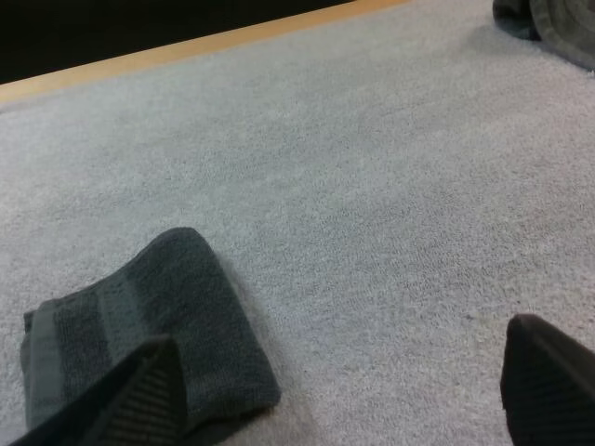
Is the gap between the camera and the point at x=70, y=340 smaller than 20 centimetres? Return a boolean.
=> false
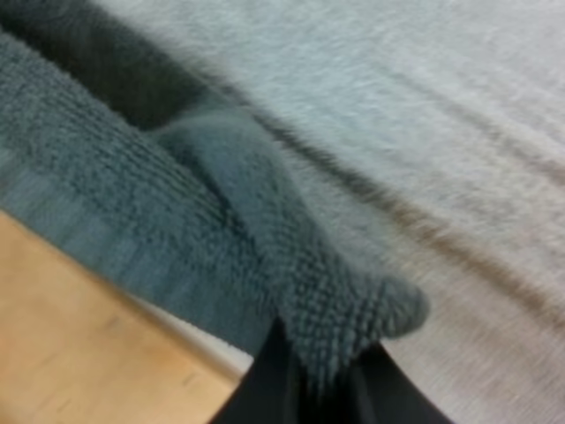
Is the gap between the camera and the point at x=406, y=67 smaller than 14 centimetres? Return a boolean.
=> false
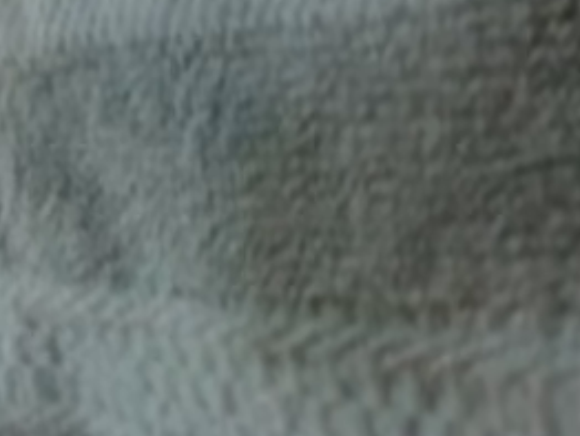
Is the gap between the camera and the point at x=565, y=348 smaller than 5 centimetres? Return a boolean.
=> false
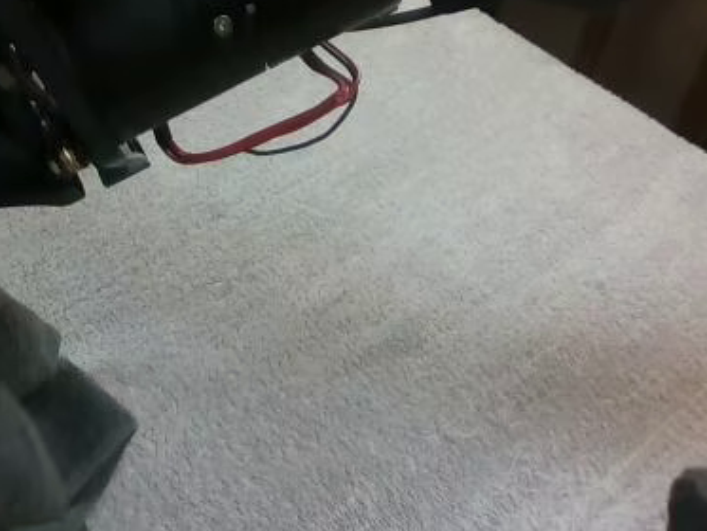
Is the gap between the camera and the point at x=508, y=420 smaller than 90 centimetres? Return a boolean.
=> true
